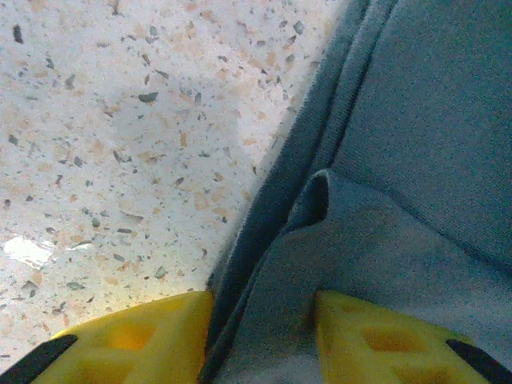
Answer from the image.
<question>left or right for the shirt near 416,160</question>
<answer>right</answer>
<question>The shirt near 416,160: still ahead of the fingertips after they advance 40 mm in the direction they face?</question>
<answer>No.</answer>
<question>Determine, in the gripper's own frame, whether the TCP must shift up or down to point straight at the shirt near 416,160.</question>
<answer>Up.</answer>
